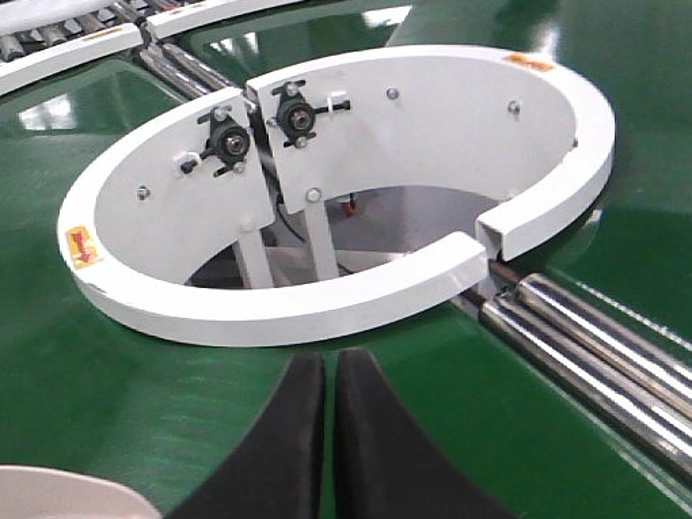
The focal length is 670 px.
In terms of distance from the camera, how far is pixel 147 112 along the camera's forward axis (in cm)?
107.1

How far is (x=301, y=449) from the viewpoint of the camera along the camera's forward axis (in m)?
0.087

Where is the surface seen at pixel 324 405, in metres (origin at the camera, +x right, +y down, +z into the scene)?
(-0.003, 0.024, 0.109)

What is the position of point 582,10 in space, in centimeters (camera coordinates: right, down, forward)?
(40.3, -42.5, 114.4)

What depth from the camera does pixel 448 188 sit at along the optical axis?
1.064m

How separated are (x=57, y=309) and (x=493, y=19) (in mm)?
892

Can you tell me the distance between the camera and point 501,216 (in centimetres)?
61.1

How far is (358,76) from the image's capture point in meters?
1.016

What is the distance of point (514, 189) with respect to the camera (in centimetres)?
98.2

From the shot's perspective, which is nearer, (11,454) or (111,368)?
(11,454)

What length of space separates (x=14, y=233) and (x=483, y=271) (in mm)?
568

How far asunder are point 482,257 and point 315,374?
487mm

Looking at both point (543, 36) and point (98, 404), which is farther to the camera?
point (543, 36)

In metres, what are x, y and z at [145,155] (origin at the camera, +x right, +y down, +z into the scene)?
(-0.266, -0.138, 0.880)

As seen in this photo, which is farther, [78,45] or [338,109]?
[78,45]

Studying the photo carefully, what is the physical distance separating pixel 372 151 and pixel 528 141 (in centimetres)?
26.7

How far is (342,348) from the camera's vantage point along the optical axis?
56.1cm

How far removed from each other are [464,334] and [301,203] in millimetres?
604

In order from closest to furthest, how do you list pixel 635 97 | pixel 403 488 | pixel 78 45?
1. pixel 403 488
2. pixel 635 97
3. pixel 78 45

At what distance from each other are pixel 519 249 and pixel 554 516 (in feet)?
0.832

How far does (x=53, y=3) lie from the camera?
5.808 feet

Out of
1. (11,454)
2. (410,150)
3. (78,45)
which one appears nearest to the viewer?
(11,454)

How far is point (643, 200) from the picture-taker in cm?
67.0
